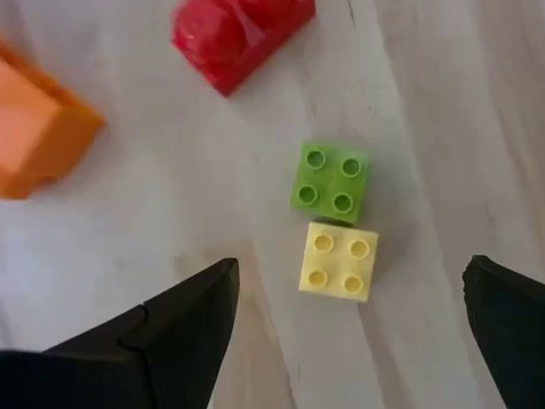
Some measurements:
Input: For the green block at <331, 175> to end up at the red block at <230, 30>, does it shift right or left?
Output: left
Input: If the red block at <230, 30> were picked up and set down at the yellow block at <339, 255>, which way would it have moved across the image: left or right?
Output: right
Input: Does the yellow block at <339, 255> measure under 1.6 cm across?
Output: no
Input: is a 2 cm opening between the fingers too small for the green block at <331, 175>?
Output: yes
